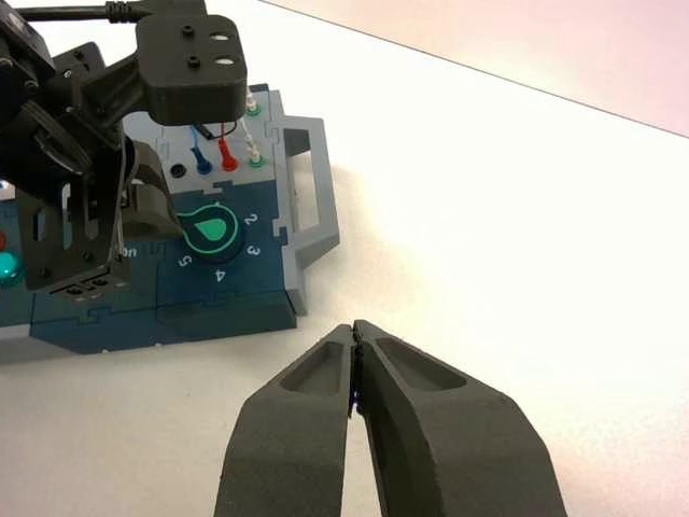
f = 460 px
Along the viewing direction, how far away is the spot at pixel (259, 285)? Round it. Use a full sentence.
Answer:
The depth of the spot at pixel (259, 285) is 0.35 m.
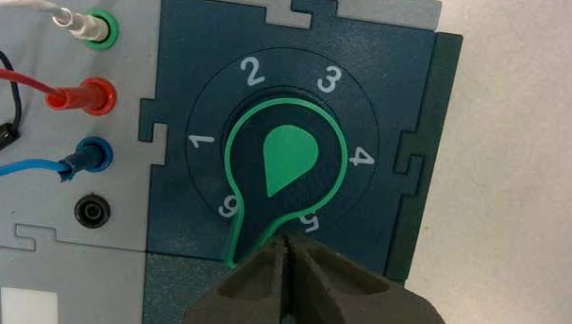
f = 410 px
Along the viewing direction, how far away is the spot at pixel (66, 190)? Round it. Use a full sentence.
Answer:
The depth of the spot at pixel (66, 190) is 0.16 m.
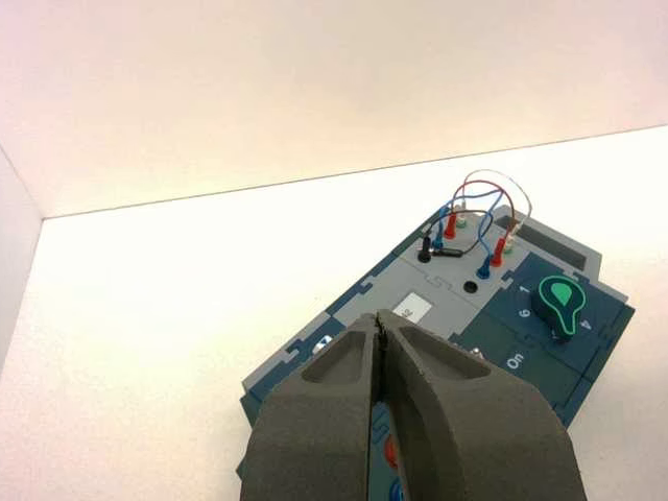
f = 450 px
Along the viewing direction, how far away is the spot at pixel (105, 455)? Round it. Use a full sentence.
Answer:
The depth of the spot at pixel (105, 455) is 0.43 m.
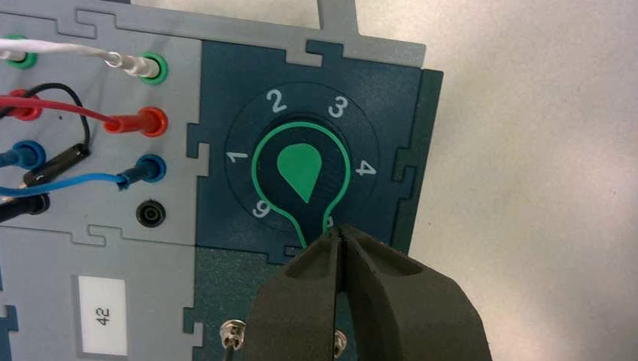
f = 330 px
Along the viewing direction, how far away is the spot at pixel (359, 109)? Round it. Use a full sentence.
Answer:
The depth of the spot at pixel (359, 109) is 0.15 m.
